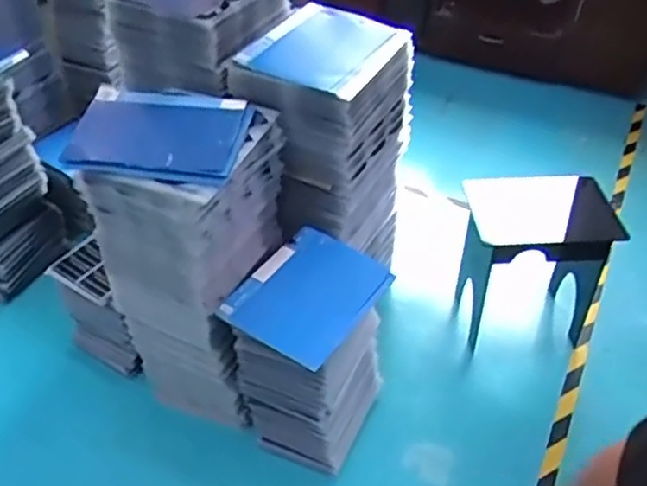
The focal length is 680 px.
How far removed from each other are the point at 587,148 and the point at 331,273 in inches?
59.24

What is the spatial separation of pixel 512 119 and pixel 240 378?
1457 millimetres

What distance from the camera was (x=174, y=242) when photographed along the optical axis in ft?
4.157

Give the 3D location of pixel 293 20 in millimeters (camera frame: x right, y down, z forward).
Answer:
(-69, -509, 1556)

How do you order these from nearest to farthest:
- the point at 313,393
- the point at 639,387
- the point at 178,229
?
the point at 178,229 < the point at 313,393 < the point at 639,387

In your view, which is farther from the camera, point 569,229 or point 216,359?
point 569,229

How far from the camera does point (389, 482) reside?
1.572 metres

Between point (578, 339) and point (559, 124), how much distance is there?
2.901 feet

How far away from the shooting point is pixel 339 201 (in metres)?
1.507

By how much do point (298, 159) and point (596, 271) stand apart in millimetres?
882

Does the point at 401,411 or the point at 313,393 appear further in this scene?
the point at 401,411

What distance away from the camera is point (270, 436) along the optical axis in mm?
1541

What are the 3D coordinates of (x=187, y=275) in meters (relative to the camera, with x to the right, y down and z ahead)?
(-0.264, 0.063, 1.316)

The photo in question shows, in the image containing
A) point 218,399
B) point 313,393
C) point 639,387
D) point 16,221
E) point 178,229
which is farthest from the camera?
point 16,221

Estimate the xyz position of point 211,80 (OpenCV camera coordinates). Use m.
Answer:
(-0.237, -0.342, 1.436)

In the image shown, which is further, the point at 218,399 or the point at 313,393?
the point at 218,399

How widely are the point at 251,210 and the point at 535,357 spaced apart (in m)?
0.933

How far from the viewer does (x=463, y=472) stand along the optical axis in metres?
1.616

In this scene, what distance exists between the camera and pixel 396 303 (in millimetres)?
1746

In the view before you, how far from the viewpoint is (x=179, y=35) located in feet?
4.632

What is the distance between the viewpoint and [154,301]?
1400 mm

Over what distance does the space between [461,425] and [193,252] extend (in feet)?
2.745

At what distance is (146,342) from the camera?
4.990ft
